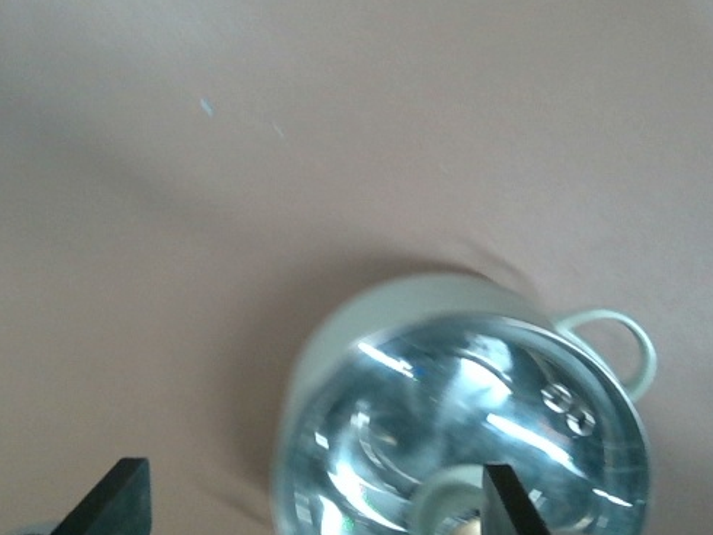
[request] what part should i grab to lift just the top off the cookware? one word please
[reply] knob
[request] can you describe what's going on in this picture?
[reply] a pot with a shiny see-through lid sits on a plain surface, partly cut off at the bottom of the photo. two dark gripper fingers poke in from the bottom edge, one of them in front of the lid. the picture is a bit blurry and lights are reflecting off the lid.
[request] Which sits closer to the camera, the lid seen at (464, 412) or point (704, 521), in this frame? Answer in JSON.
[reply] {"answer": "lid seen at (464, 412)"}
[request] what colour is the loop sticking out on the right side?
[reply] it's a pale, minty green.
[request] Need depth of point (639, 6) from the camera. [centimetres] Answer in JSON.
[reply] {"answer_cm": 43.7}
